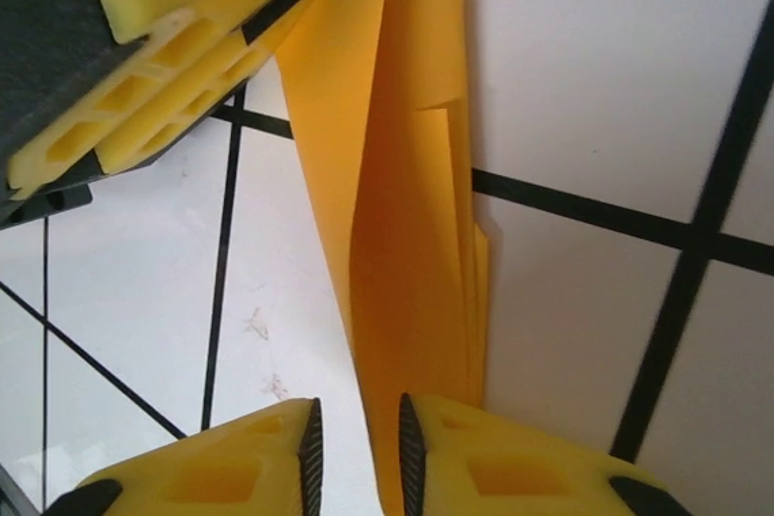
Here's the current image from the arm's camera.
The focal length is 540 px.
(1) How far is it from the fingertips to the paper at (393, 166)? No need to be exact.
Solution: 5 cm
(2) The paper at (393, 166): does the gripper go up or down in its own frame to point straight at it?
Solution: up
